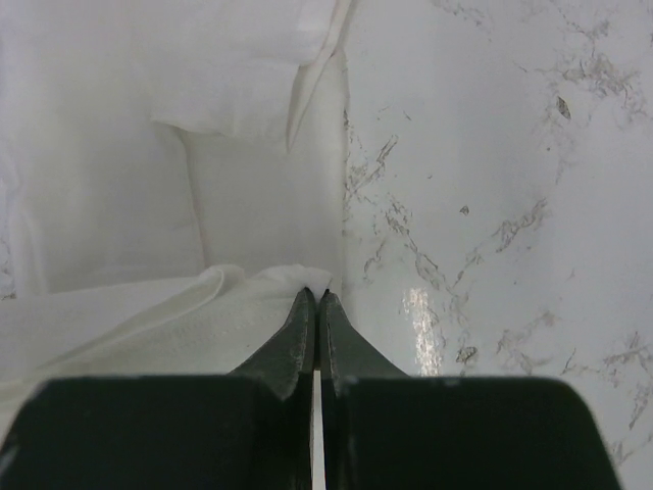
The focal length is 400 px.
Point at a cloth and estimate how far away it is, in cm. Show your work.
Location: (268, 208)
Opposite edges: (190, 172), (343, 172)
Apparent size = 343 - 190 = 153 px
Real size ≈ 8.9 cm
Depth = focal length × real size / apparent size = 400 × 8.9 / 153 = 23.3 cm
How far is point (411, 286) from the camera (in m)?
0.229
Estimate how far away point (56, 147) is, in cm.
23.1
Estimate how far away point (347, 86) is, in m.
0.233
